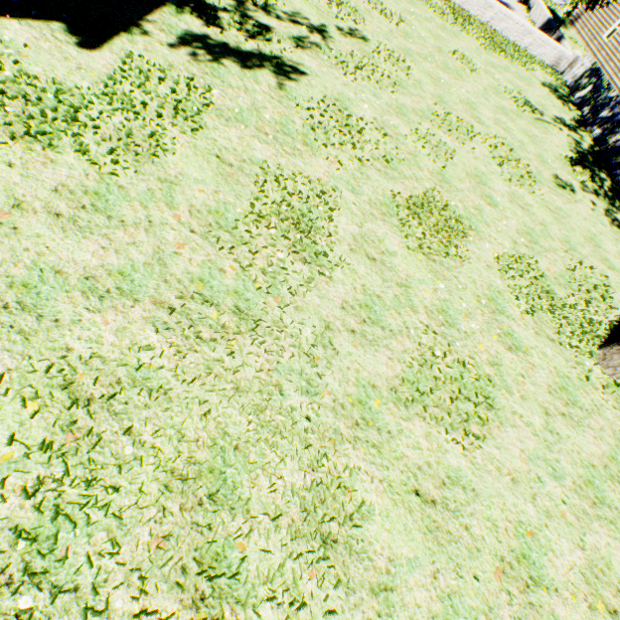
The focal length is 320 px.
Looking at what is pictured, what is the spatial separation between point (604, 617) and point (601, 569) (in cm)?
52

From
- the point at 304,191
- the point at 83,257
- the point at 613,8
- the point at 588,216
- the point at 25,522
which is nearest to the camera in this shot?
the point at 25,522

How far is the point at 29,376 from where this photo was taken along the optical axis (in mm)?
3020

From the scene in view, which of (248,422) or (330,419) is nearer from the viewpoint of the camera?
(248,422)

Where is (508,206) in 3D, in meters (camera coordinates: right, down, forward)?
(5.07, -2.65, 8.12)

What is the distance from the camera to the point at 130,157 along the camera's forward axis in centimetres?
460

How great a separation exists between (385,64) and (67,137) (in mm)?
8955

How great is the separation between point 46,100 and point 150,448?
5.06m

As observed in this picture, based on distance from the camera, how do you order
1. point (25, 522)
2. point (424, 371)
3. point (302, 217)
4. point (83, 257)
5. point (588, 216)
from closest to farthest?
point (25, 522) → point (83, 257) → point (424, 371) → point (302, 217) → point (588, 216)

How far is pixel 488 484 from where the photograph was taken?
4247 mm

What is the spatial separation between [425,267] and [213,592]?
17.6 ft

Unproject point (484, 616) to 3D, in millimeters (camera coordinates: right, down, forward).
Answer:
(1915, 3363, 3483)

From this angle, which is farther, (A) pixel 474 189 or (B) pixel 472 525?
(A) pixel 474 189

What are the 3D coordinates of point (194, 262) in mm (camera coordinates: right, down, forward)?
(-1521, -620, 4189)

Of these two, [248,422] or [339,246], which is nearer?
[248,422]

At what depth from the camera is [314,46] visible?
8331 millimetres

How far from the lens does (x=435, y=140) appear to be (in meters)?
8.35

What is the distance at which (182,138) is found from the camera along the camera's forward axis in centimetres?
514

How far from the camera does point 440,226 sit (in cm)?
660

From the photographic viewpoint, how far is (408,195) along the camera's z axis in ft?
22.1

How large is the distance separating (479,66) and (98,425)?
56.1 ft

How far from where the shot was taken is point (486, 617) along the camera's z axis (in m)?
3.49

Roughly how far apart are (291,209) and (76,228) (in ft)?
9.76
